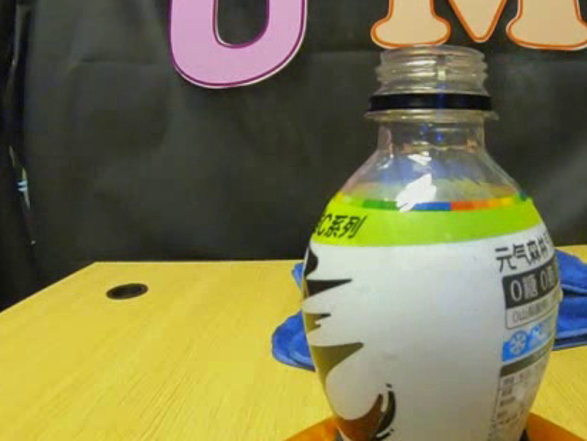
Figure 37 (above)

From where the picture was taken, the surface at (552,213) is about 20.7 in away.
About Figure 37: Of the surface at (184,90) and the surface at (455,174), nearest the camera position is the surface at (455,174).
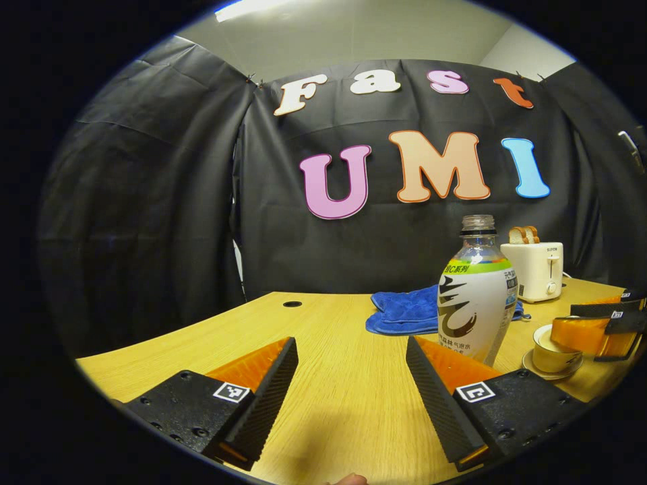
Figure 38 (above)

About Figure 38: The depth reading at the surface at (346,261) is 24.3 in.
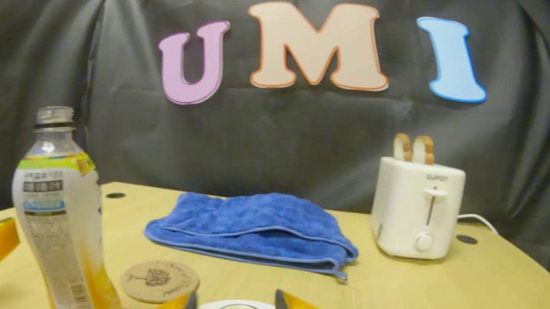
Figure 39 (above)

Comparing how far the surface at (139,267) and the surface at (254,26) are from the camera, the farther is the surface at (254,26).
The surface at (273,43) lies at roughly 28.8 in from the camera.
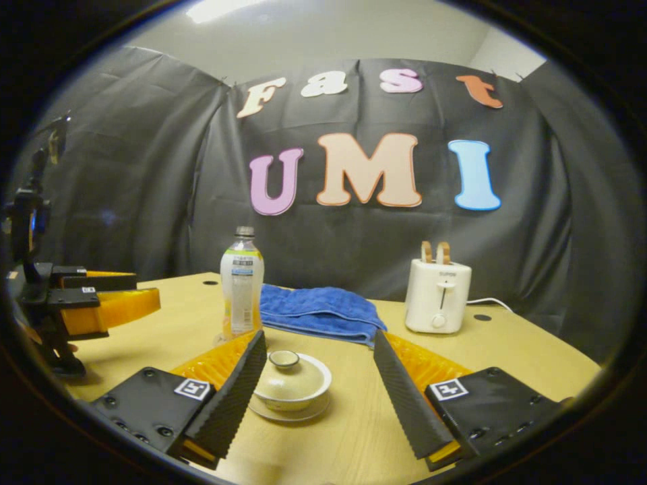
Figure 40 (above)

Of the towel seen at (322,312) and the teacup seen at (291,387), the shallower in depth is the teacup.
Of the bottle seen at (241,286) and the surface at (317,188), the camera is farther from the surface at (317,188).
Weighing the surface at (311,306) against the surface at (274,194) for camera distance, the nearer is the surface at (311,306).
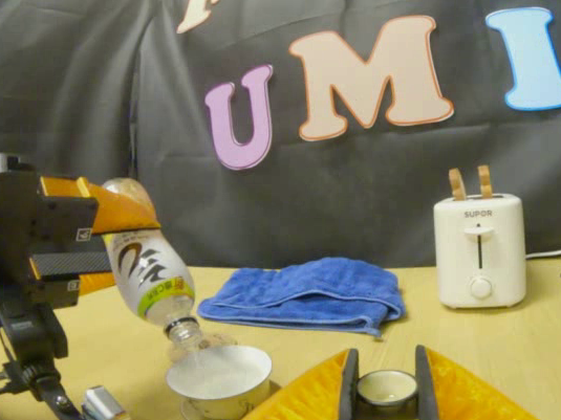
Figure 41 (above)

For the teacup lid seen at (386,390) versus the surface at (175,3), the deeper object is the surface at (175,3).
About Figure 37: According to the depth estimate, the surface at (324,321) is 3.3 in from the camera.
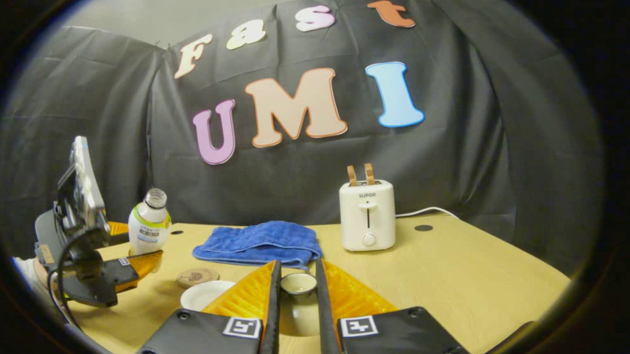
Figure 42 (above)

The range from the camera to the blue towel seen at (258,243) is 17.7 in.
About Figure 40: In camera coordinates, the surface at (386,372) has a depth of 4.1 in.
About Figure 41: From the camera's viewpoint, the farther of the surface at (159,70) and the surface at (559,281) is the surface at (159,70).
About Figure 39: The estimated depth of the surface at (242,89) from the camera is 30.3 in.
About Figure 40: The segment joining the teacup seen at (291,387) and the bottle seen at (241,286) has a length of 6.8 in.
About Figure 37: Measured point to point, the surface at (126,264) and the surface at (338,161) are 12.7 in apart.
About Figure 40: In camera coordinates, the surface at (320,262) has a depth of 32.7 in.
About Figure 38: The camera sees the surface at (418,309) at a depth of 12.9 in.
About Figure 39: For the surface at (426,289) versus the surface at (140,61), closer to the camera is the surface at (426,289).
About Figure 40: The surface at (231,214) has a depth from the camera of 38.2 in.
